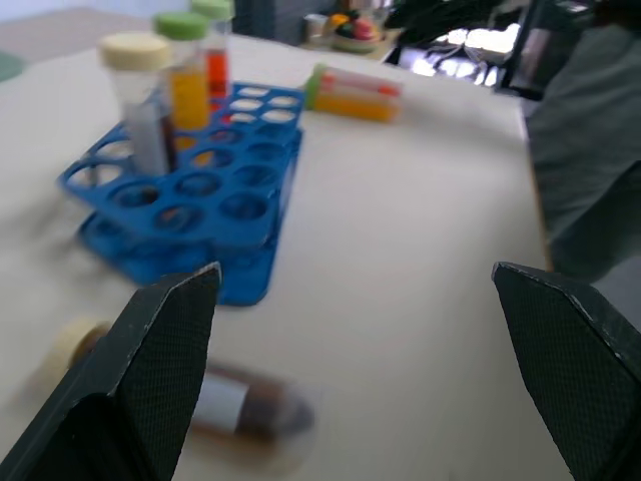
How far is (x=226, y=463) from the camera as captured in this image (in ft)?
0.530

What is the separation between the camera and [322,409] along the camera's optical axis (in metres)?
0.184

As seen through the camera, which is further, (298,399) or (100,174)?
(100,174)

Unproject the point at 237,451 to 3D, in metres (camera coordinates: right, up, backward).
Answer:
(-0.035, -0.089, -0.166)

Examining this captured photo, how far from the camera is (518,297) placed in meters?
0.088

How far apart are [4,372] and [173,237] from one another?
9.9cm

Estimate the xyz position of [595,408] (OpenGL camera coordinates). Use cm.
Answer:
(4.6, -2.8, -6.5)

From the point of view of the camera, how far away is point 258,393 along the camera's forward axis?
0.561 feet

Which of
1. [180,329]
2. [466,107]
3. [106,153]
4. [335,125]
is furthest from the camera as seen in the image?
[466,107]

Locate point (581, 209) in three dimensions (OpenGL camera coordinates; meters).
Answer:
(0.564, 0.069, -0.849)

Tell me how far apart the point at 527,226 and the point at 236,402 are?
0.897 feet

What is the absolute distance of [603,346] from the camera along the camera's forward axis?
63mm

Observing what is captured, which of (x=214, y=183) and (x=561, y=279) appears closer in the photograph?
(x=561, y=279)

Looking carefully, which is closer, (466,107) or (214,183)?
(214,183)

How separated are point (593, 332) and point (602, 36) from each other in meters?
0.934

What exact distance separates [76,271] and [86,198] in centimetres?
4.6

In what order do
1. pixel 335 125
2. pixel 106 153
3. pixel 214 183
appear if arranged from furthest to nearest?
1. pixel 335 125
2. pixel 106 153
3. pixel 214 183

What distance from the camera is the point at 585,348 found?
0.219 ft

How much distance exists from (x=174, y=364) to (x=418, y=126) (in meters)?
0.447

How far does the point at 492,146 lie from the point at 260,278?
333 millimetres

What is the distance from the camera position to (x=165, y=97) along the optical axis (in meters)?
0.230

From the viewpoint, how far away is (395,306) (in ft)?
0.795

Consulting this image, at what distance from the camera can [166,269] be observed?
0.800 ft
